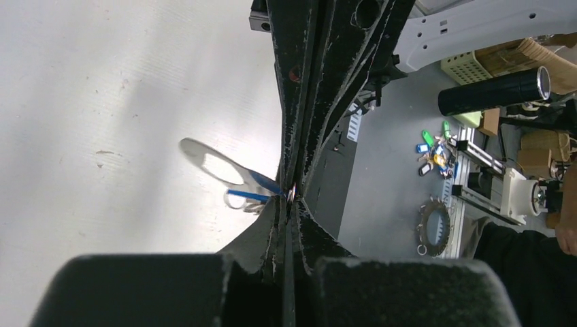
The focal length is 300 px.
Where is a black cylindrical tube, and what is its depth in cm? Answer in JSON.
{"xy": [522, 86], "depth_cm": 61.7}
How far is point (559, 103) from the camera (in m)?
2.858
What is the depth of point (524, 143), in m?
3.410
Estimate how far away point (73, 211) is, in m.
0.323
